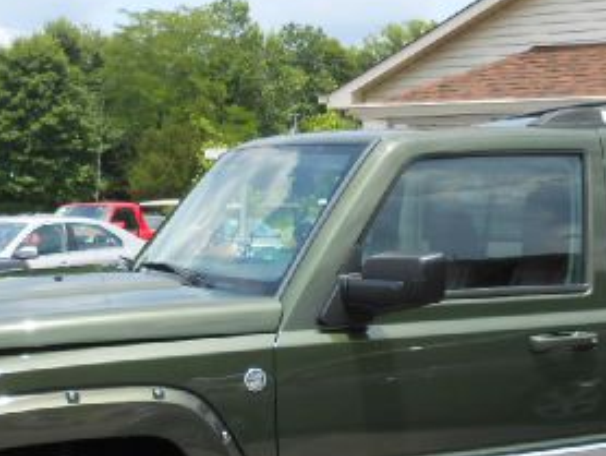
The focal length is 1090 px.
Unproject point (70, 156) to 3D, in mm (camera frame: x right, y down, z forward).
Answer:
(-12060, -3718, 57715)

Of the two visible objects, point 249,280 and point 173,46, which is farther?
point 173,46

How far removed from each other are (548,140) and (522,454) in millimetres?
1105

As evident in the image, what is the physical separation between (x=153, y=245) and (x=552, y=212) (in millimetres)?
1587

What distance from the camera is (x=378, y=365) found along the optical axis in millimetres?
3352

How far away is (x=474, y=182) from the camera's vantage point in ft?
12.1

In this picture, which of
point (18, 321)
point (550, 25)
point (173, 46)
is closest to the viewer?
point (18, 321)

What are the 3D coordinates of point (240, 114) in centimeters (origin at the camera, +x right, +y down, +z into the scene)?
(-402, -741, 7206)

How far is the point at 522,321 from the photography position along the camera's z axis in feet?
11.8

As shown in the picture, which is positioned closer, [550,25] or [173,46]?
[550,25]

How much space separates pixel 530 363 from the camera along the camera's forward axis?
3582mm

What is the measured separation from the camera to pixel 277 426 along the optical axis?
3.23 m

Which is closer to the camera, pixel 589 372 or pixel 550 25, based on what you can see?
pixel 589 372

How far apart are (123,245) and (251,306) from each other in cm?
1137

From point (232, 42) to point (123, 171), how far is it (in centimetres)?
1270

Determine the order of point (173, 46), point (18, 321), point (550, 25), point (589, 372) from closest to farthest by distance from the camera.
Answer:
point (18, 321), point (589, 372), point (550, 25), point (173, 46)

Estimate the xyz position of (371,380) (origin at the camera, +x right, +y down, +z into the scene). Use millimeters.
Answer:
(214, 474, 3345)

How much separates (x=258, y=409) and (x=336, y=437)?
276 millimetres

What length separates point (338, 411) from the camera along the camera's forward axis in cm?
330

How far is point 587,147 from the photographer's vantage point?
12.7 ft

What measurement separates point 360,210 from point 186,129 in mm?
55422

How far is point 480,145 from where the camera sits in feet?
12.2

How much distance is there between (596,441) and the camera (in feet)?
12.1
